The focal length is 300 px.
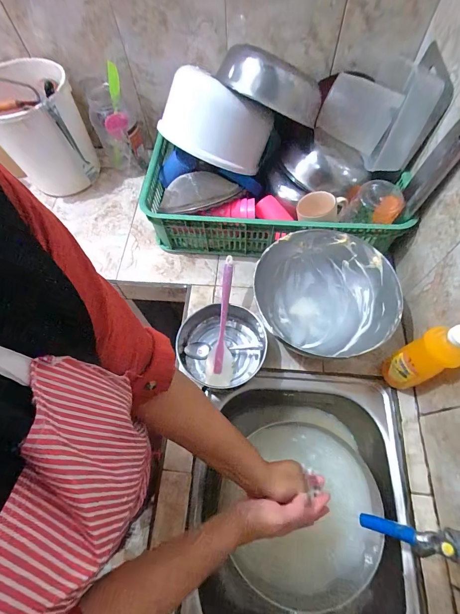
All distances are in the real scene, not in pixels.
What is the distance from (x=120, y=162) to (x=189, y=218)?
421 mm

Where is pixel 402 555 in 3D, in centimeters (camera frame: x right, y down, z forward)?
(30.3, 43.5, 52.6)

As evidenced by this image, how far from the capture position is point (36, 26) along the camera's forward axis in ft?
2.29

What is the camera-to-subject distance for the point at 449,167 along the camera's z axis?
532mm

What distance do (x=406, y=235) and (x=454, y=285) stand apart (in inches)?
6.83

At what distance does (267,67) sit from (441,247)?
48.1cm

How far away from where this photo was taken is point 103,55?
741mm

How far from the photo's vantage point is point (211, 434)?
0.42 metres

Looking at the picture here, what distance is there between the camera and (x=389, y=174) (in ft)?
2.33

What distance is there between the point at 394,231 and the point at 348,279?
0.14 metres

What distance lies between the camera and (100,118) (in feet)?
2.59

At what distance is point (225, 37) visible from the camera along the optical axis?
75.2 cm

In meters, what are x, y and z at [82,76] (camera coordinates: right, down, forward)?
(-0.372, -0.581, 0.758)

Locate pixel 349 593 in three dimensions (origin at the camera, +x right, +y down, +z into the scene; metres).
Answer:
(0.191, 0.455, 0.478)

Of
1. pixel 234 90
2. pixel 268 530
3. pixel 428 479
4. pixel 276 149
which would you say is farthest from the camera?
pixel 276 149

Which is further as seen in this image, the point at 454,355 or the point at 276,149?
the point at 276,149

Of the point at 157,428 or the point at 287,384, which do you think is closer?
the point at 157,428

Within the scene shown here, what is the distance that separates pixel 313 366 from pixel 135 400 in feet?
1.33

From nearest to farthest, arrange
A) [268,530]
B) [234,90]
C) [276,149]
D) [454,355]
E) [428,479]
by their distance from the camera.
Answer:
1. [268,530]
2. [454,355]
3. [428,479]
4. [234,90]
5. [276,149]

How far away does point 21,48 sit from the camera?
740 mm

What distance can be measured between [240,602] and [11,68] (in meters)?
1.30

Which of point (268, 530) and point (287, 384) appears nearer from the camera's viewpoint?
point (268, 530)

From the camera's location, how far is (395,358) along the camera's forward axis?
1.815ft
